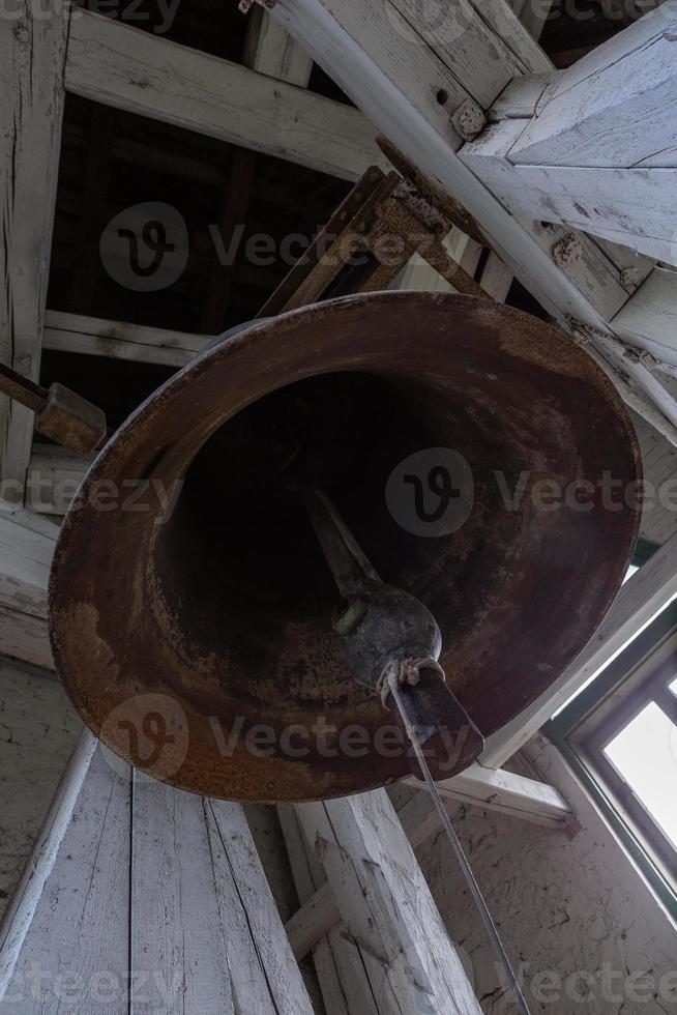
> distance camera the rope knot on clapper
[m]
1.92 meters
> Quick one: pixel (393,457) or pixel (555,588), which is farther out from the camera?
pixel (393,457)
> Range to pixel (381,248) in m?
2.23 meters
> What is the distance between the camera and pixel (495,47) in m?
2.35 meters
